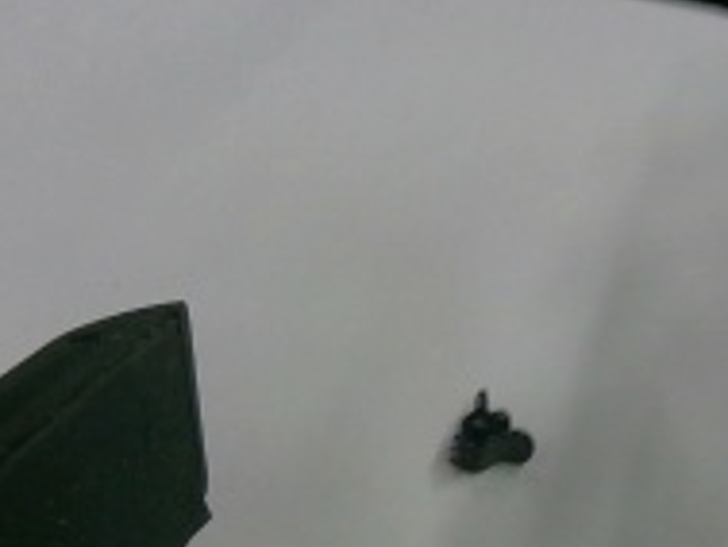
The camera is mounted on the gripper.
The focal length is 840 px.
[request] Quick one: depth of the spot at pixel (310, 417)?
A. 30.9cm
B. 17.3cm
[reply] B. 17.3cm
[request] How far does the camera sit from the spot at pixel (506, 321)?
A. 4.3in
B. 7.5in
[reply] B. 7.5in
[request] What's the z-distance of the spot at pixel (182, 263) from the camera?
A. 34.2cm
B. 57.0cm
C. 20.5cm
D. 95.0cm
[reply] C. 20.5cm
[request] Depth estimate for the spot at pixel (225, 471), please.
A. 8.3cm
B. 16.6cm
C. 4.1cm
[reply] B. 16.6cm
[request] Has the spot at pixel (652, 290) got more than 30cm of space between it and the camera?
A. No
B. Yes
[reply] A. No
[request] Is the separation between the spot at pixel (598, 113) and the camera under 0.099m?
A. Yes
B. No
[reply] B. No
